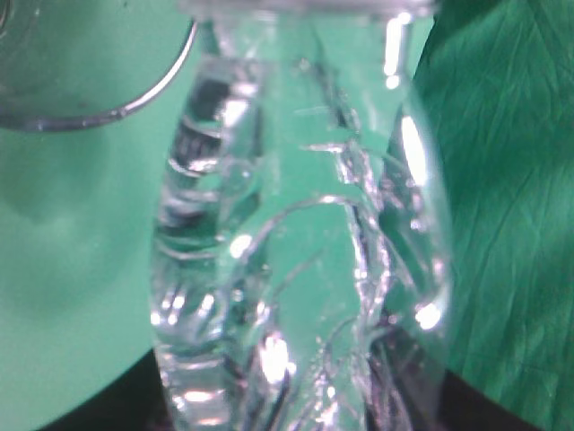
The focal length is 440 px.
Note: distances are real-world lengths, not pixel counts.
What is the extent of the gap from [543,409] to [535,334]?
58 mm

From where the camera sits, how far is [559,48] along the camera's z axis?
47.1cm

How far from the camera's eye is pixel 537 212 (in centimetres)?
41.4

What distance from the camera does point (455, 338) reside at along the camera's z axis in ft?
1.317

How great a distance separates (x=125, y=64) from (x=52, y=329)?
10.6cm

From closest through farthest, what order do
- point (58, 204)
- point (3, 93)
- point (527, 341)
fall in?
point (3, 93), point (58, 204), point (527, 341)

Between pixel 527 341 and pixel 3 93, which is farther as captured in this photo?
pixel 527 341

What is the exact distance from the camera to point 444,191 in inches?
17.65

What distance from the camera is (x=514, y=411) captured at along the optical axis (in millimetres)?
364

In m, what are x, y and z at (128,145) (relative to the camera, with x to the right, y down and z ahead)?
(-0.067, -0.023, 0.184)

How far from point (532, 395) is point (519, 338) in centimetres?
4.6

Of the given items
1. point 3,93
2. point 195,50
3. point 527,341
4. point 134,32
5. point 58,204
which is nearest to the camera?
point 3,93

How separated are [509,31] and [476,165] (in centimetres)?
17.1

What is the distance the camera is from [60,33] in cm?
15.5

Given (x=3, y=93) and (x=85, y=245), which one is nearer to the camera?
(x=3, y=93)

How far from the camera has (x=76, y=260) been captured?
169 millimetres

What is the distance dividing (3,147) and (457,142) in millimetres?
430

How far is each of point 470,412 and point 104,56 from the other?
0.168 m

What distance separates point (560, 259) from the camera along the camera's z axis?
392 mm

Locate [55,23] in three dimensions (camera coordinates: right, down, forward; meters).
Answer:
(-0.081, -0.061, 0.153)

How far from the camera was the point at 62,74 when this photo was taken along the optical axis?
0.157m

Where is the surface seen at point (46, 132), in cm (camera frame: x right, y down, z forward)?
(-8.4, -2.3, 15.4)
